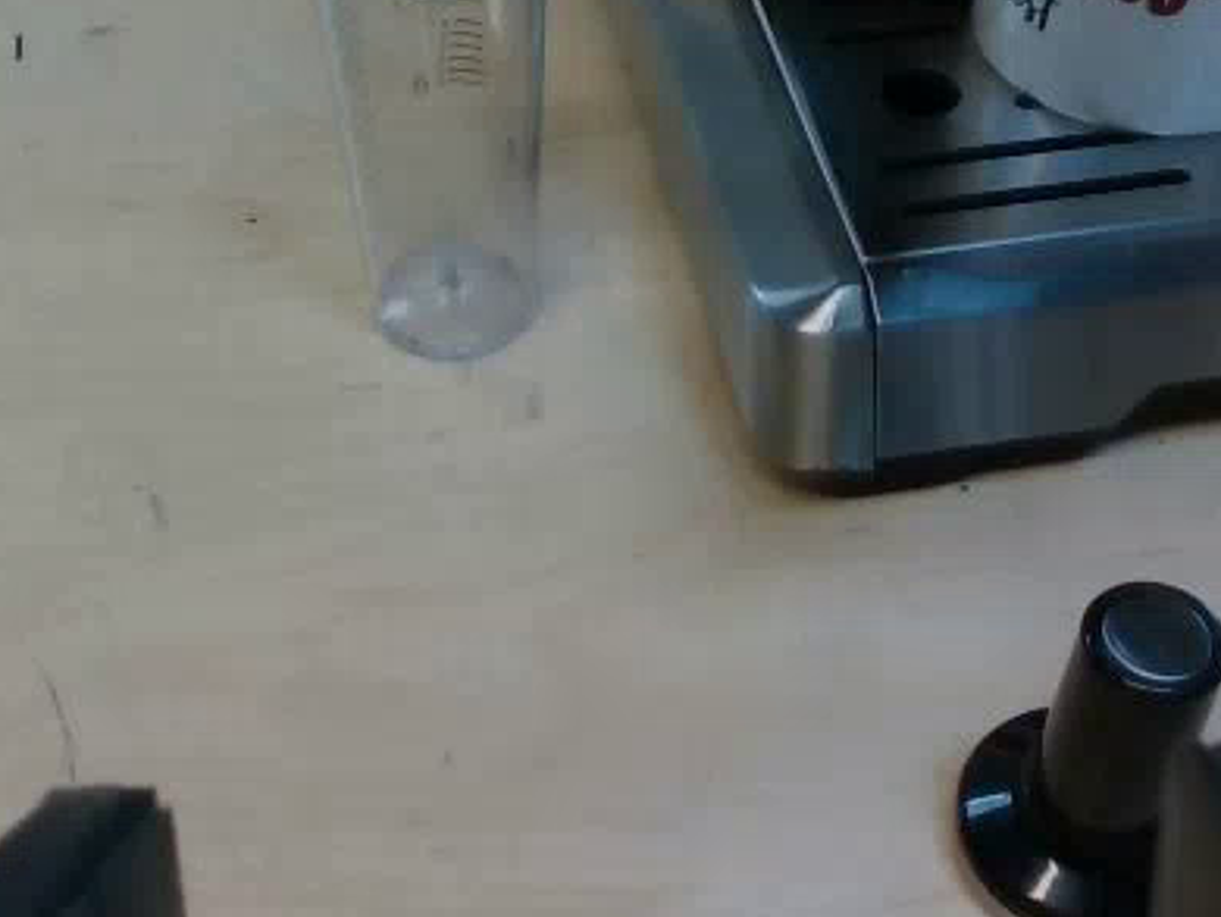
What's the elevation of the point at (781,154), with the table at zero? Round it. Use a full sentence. Measured up from the table, the point at (781,154) is at 5 centimetres.
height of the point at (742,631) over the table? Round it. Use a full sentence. The point at (742,631) is 0 centimetres above the table.
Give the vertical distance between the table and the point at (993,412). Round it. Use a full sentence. The point at (993,412) is 3 centimetres above the table.
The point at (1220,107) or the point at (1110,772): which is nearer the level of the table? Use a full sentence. The one that's lower is the point at (1110,772).
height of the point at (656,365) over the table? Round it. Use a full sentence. The point at (656,365) is 0 centimetres above the table.
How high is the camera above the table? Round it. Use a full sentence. The lens's height over the table is 32 centimetres.
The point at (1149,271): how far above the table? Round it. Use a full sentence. Relative to the table, the height of the point at (1149,271) is 5 centimetres.
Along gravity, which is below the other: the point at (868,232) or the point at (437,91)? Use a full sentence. The one that's lower is the point at (868,232).
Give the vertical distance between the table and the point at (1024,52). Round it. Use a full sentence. Relative to the table, the height of the point at (1024,52) is 7 centimetres.
